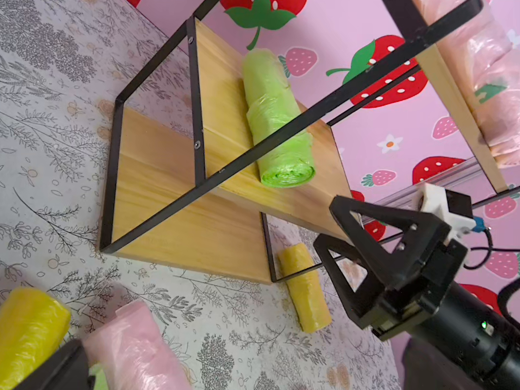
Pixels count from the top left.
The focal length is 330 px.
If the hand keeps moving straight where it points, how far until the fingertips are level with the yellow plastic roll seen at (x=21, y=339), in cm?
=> 9.5
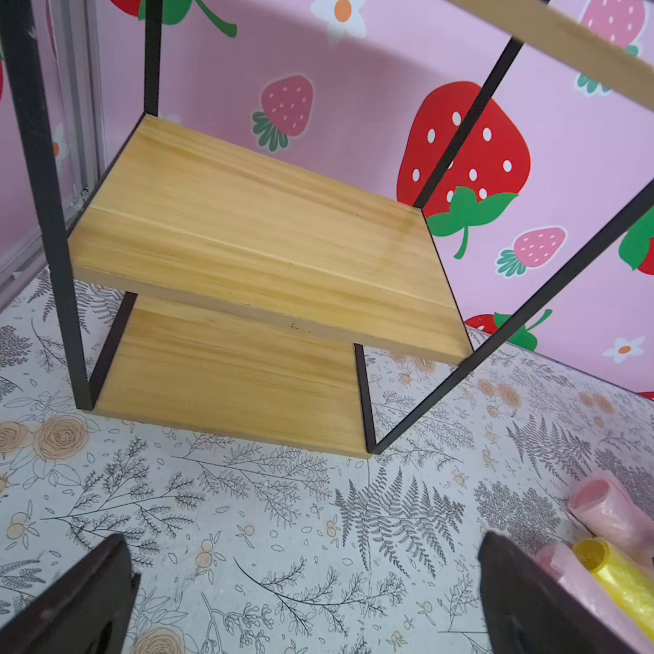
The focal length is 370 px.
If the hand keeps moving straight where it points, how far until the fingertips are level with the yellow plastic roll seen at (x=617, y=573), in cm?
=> 16.4
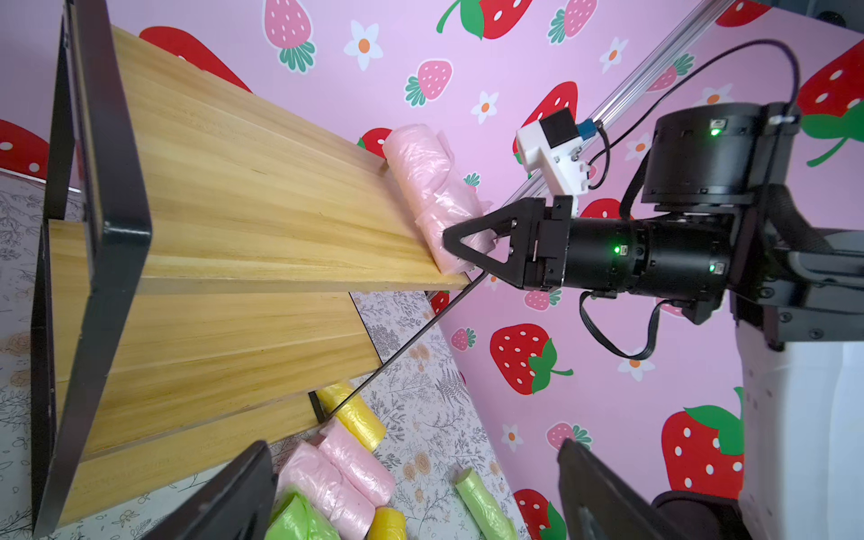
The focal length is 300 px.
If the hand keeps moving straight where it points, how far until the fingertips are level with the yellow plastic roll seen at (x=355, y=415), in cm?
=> 29.0
